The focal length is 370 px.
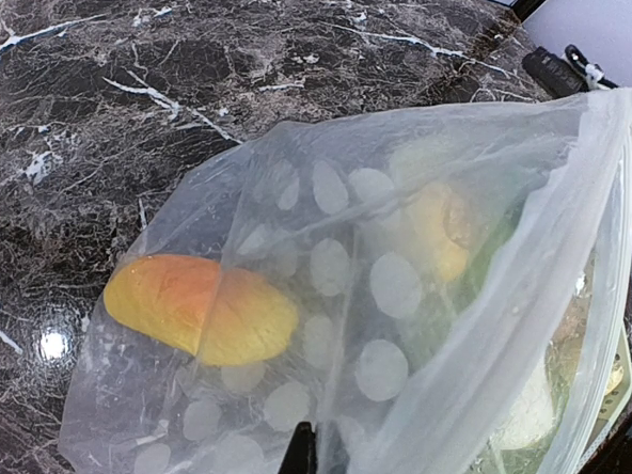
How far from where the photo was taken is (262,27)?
0.32 meters

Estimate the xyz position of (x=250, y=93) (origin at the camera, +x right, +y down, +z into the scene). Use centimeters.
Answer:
(-5.6, -12.4, 29.7)

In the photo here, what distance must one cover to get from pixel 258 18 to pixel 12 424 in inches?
16.41

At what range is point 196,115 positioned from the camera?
27.6cm

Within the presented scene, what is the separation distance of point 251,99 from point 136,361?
0.23 metres

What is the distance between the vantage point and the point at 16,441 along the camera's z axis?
170 millimetres

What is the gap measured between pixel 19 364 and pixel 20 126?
19.0 cm

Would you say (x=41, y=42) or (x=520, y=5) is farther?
(x=520, y=5)

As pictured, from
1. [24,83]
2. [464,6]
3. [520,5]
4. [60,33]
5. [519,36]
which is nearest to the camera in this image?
[24,83]

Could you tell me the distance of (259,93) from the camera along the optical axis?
0.984 ft

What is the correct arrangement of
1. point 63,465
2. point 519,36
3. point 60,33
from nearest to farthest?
point 63,465 < point 60,33 < point 519,36

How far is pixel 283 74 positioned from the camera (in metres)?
0.31

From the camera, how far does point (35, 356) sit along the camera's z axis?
19.3cm

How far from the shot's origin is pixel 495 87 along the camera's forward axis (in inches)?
16.28

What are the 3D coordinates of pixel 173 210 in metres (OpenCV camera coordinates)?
(-0.102, -0.019, 0.249)

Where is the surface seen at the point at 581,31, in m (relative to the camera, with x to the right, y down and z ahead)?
(0.473, -0.365, 0.461)

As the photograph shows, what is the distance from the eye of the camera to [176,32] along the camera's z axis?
0.29 metres

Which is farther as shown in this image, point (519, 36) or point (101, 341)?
point (519, 36)

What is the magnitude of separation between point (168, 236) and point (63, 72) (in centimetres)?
18.9

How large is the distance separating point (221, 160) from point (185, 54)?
0.381 feet

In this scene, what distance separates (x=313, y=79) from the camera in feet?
1.05

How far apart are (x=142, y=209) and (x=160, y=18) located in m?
0.20

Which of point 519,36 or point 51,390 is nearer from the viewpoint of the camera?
point 51,390
